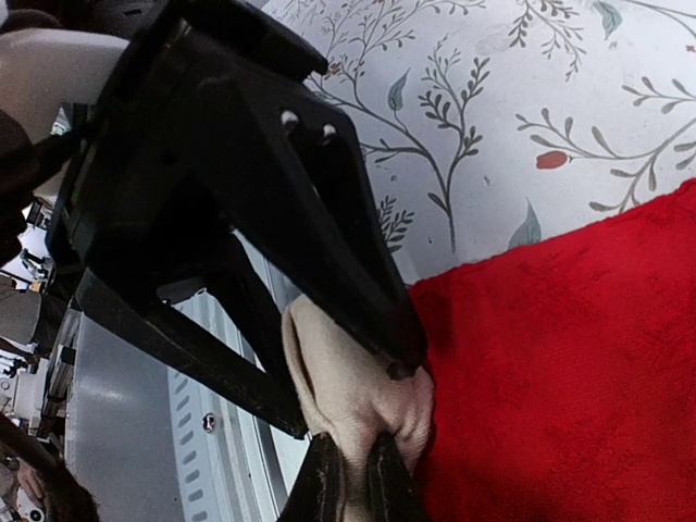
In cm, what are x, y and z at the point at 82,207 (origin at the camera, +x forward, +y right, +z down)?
(7.9, -7.0, -1.4)

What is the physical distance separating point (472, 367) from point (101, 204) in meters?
0.101

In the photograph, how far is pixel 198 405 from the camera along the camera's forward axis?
6.96 inches

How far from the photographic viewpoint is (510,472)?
71 mm

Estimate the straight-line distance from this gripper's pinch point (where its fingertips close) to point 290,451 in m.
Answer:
0.048

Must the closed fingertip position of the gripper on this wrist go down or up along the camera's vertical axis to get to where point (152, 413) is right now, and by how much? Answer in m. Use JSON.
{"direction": "down", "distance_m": 0.054}

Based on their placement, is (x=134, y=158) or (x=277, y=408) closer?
(x=134, y=158)

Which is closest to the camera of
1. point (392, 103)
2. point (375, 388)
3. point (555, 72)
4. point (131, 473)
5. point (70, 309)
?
point (375, 388)

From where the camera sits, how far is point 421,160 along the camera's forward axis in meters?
0.140

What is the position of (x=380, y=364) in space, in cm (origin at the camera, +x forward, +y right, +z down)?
(9.3, 0.8, 2.7)

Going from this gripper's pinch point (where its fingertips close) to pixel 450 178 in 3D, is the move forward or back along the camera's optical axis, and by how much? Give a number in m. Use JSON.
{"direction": "forward", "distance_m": 0.034}

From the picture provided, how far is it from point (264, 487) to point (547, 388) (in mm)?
116

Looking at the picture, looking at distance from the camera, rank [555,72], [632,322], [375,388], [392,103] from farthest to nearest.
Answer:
[392,103], [555,72], [375,388], [632,322]

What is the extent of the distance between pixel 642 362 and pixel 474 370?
4.2cm

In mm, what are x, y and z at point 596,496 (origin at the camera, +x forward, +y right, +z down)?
(56, 53, 51)

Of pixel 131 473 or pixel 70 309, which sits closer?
pixel 131 473

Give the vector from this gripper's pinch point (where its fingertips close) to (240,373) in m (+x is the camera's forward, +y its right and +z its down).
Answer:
(0.004, -0.032, -0.020)

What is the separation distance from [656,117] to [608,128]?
17mm

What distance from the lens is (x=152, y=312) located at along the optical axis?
90 millimetres

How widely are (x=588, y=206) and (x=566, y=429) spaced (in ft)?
0.201

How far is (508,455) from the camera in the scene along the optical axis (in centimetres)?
7.3

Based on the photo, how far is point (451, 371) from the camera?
93mm

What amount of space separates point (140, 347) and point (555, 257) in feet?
0.377

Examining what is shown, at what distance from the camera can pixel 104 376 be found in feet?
1.062

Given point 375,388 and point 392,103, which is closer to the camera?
point 375,388

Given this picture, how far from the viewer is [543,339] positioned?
0.079 m

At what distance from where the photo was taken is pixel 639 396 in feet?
0.192
